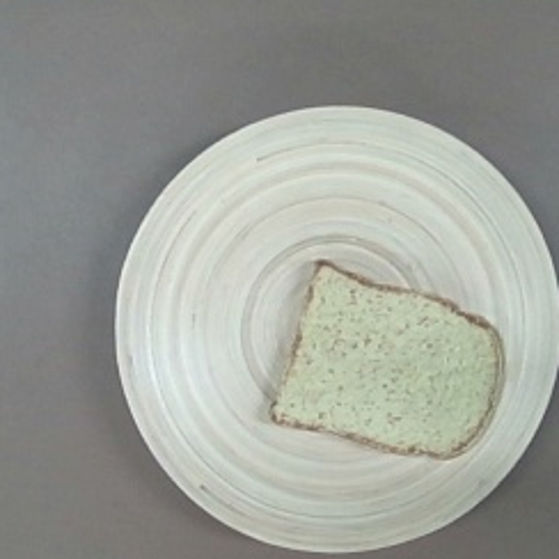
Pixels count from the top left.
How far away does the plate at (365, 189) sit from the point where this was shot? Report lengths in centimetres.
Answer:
60.8 centimetres
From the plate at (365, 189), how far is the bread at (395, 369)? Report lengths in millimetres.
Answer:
126 millimetres
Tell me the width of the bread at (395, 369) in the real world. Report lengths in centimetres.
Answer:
14.2 centimetres
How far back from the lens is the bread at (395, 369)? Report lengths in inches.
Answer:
24.0 inches
